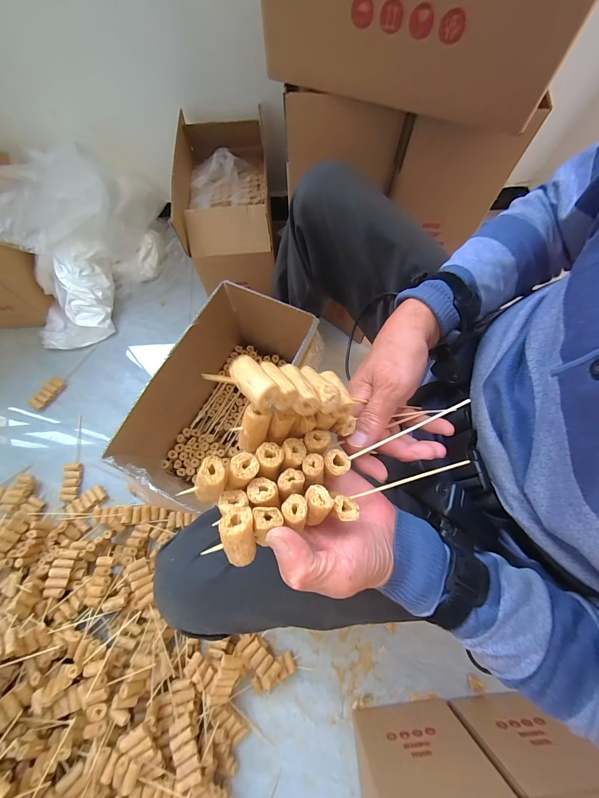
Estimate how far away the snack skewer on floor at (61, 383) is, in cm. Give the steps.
Opposite edges: (94, 348), (33, 409)
True size ≈ 24.3 cm
Size in pixels = √((94 − 33)² + (409 − 348)²) = 86 px
Focal length ≈ 300 px
Depth = focal length × true size ÷ size in pixels = 300 × 24.3 ÷ 86 = 84.8 cm
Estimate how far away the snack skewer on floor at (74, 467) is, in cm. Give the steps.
Opposite edges: (81, 416), (65, 505)
True size ≈ 22.8 cm
Size in pixels = √((81 − 65)² + (505 − 416)²) = 90 px
Depth = focal length × true size ÷ size in pixels = 300 × 22.8 ÷ 90 = 76.0 cm
